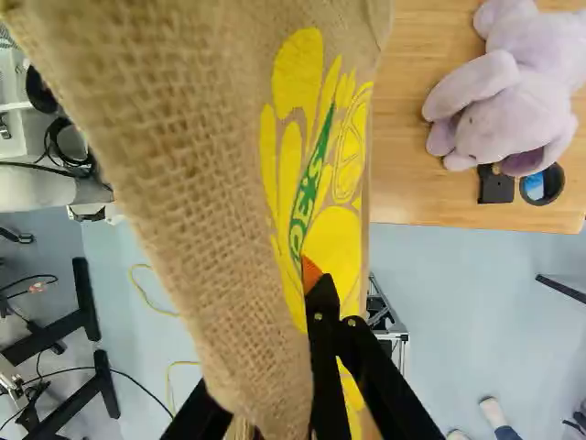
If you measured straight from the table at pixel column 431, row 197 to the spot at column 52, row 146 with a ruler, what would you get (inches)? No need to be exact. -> 41 inches
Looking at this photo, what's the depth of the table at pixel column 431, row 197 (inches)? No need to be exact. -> 18 inches
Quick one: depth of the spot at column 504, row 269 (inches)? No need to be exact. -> 45 inches
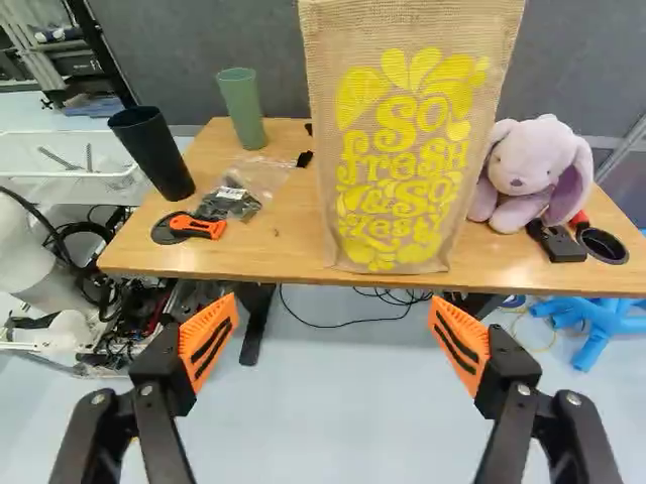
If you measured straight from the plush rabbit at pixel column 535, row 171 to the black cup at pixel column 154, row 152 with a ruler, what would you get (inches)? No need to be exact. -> 25 inches
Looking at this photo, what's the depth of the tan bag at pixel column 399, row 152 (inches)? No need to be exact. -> 10 inches
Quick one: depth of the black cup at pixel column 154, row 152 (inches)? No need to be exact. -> 17 inches
